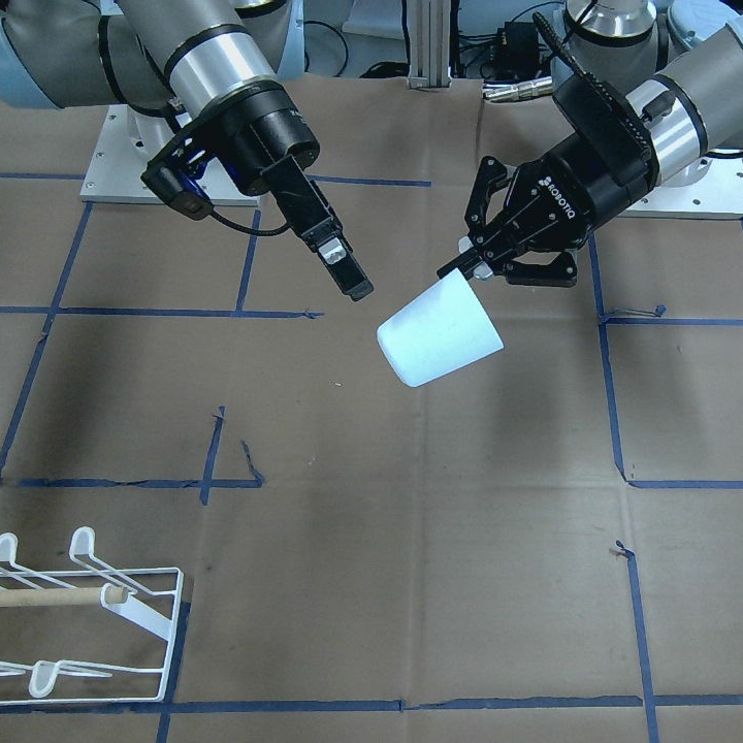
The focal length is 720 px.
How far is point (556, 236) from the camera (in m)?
0.58
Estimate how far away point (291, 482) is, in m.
0.84
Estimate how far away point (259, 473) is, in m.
0.84
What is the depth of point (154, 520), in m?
0.82
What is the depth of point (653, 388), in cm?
93.4
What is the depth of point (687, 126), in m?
0.55
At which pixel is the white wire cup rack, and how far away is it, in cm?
(92, 632), 75.0 cm
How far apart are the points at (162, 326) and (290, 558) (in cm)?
36.6
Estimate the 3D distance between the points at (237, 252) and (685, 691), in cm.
79.2
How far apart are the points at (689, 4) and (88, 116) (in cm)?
90.9
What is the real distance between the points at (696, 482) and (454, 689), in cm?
37.1
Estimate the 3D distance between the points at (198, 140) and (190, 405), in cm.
41.9
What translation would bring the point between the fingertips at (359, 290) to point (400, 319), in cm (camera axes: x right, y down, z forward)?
3.7, 2.6, -2.4
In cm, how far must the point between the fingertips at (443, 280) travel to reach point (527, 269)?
7.2
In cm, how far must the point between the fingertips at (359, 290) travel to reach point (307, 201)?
9.9
